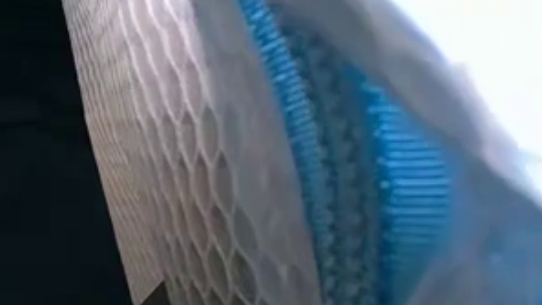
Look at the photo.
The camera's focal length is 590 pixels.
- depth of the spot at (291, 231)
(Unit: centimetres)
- Roughly 6.6 centimetres from the viewpoint.
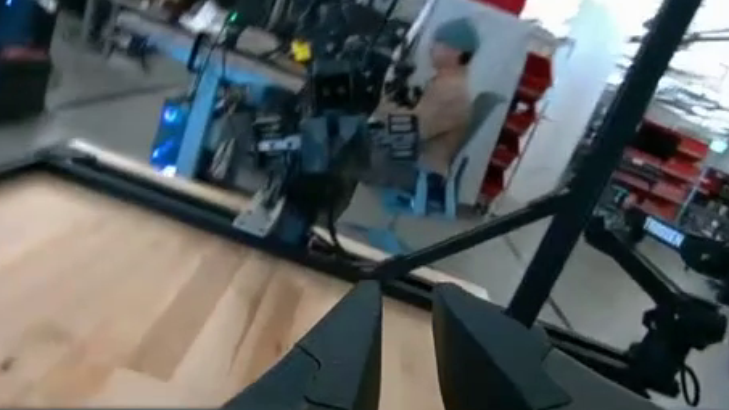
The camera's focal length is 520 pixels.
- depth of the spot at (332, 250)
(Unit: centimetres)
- Roughly 82.7 centimetres from the viewpoint.
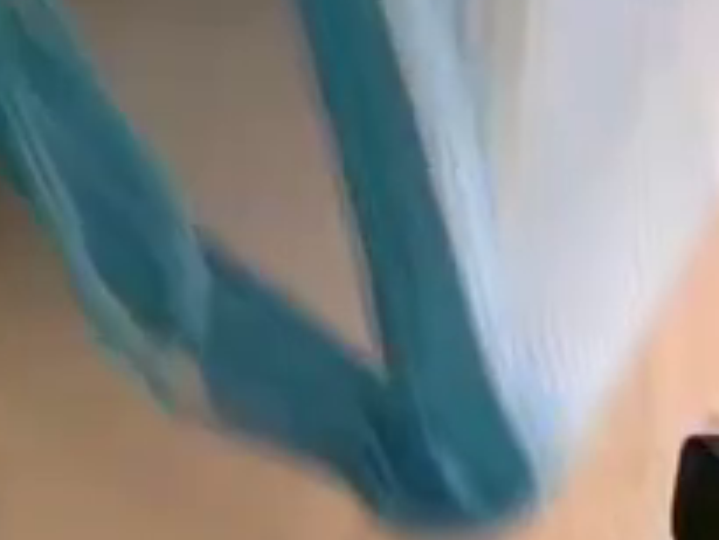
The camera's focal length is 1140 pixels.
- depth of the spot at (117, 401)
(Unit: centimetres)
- Roughly 12.9 centimetres from the viewpoint.
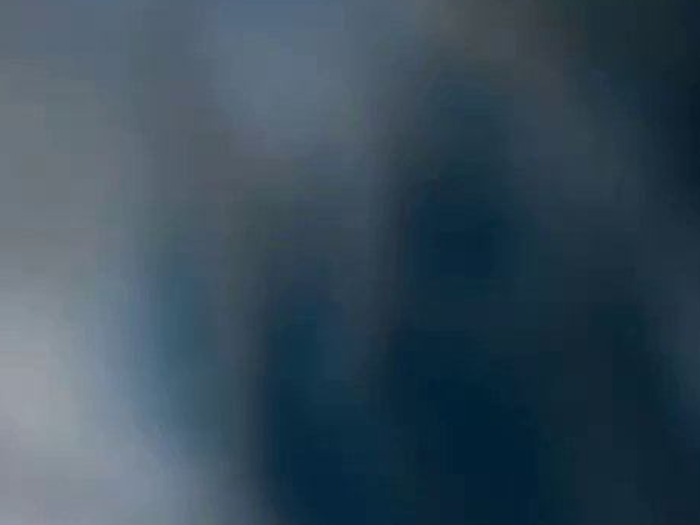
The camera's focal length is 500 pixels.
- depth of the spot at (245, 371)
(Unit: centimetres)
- Roughly 2.1 centimetres from the viewpoint.
